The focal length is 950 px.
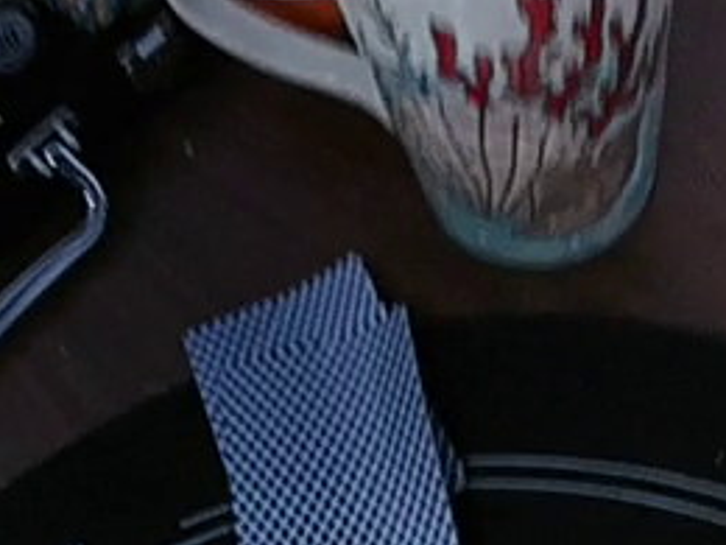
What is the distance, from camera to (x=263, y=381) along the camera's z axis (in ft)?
0.916

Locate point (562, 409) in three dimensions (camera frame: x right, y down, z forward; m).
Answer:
(0.055, 0.037, 0.258)

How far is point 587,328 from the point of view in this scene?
0.268m

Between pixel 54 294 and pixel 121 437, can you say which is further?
pixel 54 294

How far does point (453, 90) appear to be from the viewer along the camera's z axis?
219mm

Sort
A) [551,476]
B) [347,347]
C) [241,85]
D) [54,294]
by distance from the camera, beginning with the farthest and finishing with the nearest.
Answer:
[241,85] > [54,294] > [347,347] > [551,476]

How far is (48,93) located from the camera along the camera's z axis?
13.39 inches

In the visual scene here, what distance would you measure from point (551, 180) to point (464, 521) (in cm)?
9.3

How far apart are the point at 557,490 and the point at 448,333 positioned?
0.193 feet

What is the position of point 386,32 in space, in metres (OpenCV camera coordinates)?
(0.006, -0.055, 0.212)

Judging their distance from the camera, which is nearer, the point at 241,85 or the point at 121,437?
the point at 121,437

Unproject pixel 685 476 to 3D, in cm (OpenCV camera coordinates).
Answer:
(8.6, 5.3, 23.8)

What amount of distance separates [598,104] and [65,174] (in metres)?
0.202

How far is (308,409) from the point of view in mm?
269

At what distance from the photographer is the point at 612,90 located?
222 millimetres

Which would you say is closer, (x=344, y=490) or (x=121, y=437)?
(x=344, y=490)

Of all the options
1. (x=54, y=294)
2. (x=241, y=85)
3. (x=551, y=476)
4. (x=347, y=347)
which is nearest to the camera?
(x=551, y=476)

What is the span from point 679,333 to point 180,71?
8.52 inches

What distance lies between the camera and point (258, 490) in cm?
26.0

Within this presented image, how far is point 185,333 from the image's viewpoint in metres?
0.306

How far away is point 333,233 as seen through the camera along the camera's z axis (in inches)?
12.33

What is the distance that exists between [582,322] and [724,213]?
6.0cm

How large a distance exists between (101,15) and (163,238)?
98 millimetres
